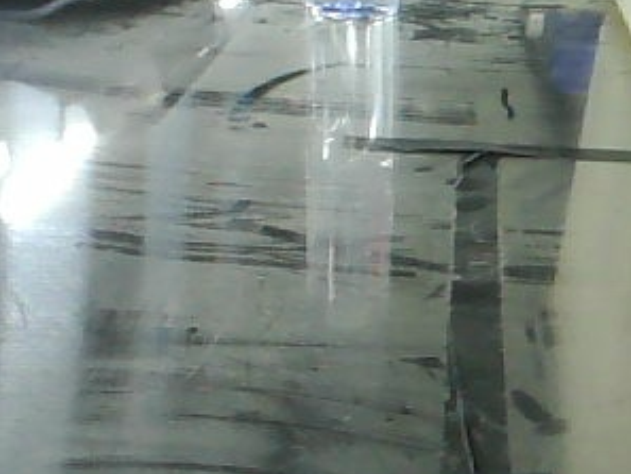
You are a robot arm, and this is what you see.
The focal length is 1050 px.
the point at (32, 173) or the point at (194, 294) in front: The point at (194, 294).
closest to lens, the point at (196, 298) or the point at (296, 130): The point at (196, 298).
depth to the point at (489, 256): 34.8 cm.
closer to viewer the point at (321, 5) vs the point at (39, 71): The point at (39, 71).
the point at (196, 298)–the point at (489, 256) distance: 9.9 cm.
